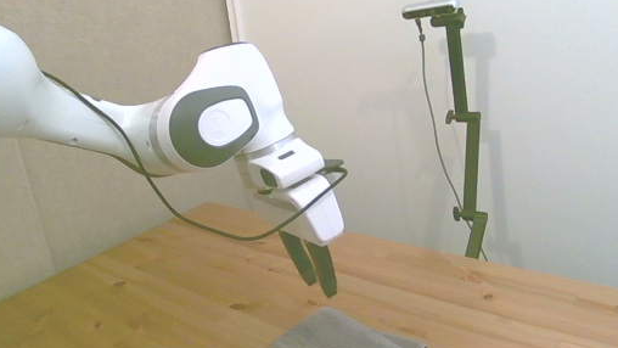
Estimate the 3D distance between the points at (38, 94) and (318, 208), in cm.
31.1
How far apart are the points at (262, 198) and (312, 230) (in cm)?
13.5
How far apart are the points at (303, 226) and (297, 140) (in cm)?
10.8
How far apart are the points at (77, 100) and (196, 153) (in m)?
0.16
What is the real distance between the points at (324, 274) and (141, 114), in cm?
30.8
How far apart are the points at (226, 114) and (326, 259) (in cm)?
23.9
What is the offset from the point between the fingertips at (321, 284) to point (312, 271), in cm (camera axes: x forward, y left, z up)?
1.5, 1.2, 1.3
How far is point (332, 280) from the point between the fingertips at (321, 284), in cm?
3.2
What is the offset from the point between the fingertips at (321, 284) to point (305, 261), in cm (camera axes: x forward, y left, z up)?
1.1, 2.1, 2.9
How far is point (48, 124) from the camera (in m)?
0.51
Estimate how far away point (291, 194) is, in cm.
55.1
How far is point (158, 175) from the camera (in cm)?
61.8
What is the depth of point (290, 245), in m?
0.68
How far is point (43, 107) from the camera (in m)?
0.49
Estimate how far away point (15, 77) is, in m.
0.41
